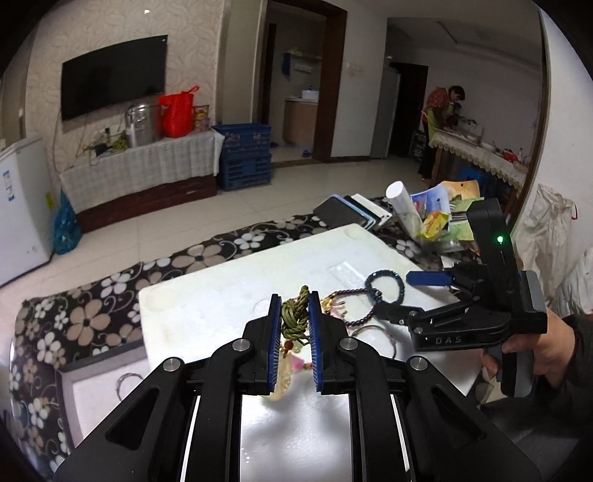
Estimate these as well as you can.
[INFO] camera-nearest of point (380,210) and point (124,355): Point (124,355).
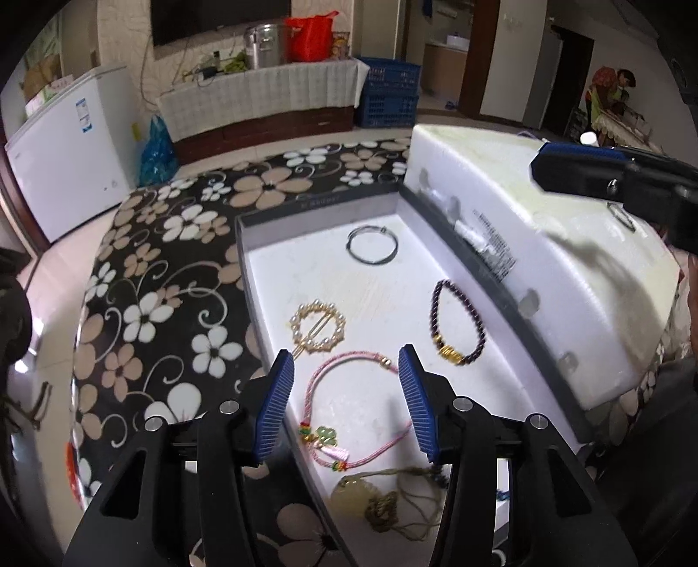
[INFO] camera-nearest of point (496,134) and point (135,316): Point (135,316).
